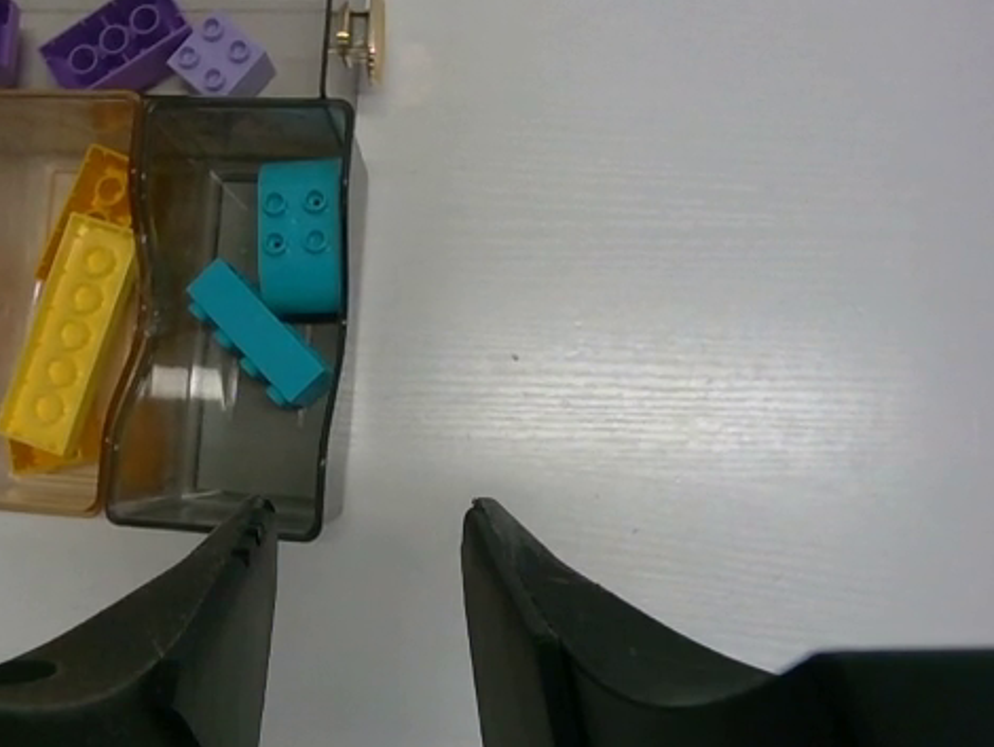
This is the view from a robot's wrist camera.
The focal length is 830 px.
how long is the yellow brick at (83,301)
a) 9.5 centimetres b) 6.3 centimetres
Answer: a
